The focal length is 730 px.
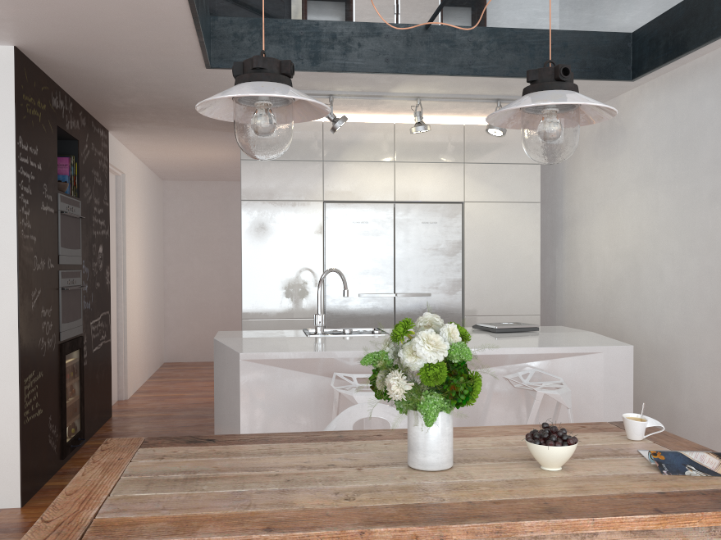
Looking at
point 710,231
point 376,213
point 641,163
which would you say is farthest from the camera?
point 376,213

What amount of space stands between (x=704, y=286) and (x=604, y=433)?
2088mm

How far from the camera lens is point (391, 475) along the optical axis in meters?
1.99

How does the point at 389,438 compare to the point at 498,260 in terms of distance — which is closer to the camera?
the point at 389,438

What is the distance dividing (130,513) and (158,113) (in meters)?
4.47

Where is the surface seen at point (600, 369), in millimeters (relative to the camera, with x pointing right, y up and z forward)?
(1307, -545, 3962)

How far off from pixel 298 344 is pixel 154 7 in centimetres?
183

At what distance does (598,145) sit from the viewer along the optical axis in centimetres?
547

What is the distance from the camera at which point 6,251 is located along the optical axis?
3.91 metres

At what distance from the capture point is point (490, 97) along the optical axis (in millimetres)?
5125

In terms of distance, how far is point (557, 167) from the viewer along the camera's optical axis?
20.4 ft

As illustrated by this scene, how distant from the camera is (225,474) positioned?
200 cm

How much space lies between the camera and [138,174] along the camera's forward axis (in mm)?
7938

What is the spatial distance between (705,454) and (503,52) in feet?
10.3

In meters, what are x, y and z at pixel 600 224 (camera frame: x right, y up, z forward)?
(1.78, 0.33, 5.44)

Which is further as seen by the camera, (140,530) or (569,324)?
(569,324)

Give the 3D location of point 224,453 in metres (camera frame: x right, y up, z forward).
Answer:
(-0.42, -0.57, 2.23)

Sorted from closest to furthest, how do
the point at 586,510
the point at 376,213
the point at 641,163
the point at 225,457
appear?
the point at 586,510 < the point at 225,457 < the point at 641,163 < the point at 376,213

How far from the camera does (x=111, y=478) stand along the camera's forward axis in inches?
77.5

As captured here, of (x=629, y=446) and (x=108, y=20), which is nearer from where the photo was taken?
(x=629, y=446)

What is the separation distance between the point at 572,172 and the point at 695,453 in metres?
4.12

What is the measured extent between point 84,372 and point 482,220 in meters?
3.28

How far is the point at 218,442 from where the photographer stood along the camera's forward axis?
238 cm
